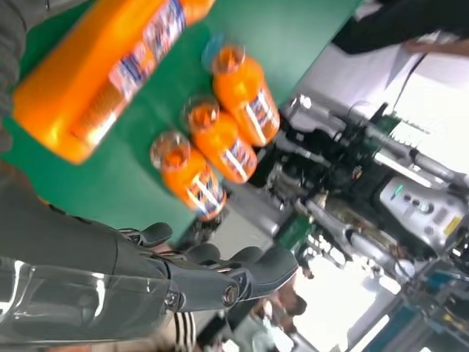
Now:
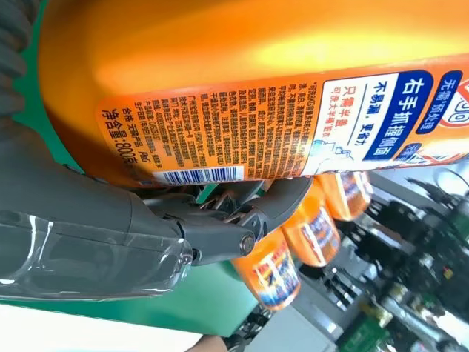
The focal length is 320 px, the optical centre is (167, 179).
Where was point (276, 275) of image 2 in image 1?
[204, 191]
